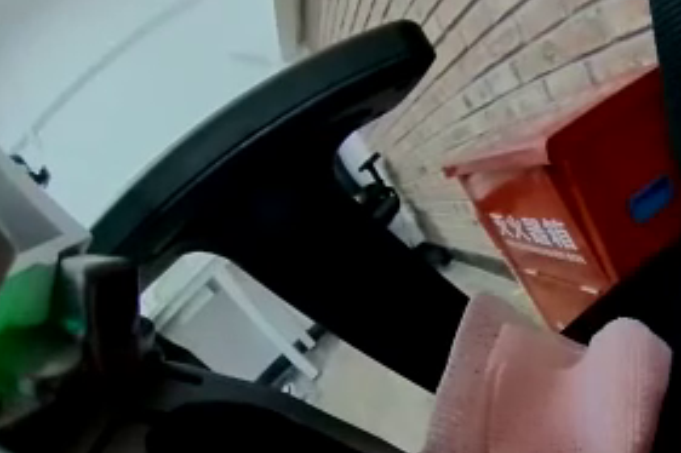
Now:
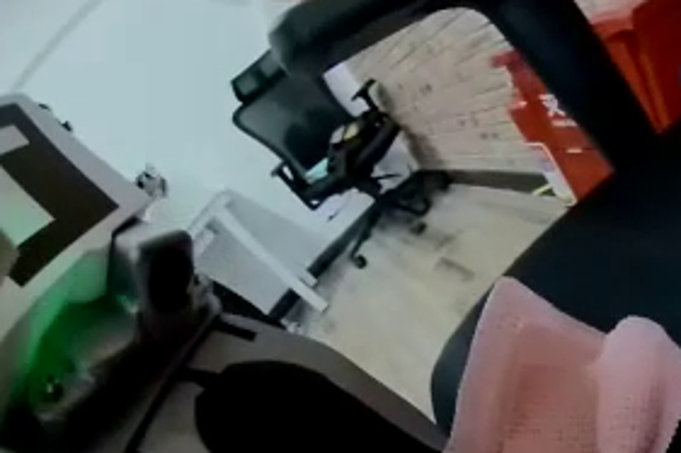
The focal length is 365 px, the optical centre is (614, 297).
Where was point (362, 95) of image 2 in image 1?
[368, 167]
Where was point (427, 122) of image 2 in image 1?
[426, 200]
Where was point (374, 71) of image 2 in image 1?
[379, 145]
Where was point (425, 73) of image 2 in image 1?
[420, 155]
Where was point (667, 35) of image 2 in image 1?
[612, 156]
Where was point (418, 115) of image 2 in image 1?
[418, 192]
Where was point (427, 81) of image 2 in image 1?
[423, 162]
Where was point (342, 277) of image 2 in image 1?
[334, 348]
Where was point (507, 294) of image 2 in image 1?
moved
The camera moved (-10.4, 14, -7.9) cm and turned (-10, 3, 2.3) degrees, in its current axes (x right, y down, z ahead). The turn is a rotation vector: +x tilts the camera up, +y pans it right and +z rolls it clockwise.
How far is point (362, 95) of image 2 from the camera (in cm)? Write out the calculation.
Match in image 1: (368, 167)
Lens distortion: too large to triangulate
Depth: about 146.5 cm
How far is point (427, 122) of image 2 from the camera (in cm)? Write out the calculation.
Match in image 1: (426, 200)
Lens distortion: too large to triangulate
Depth: about 150.5 cm
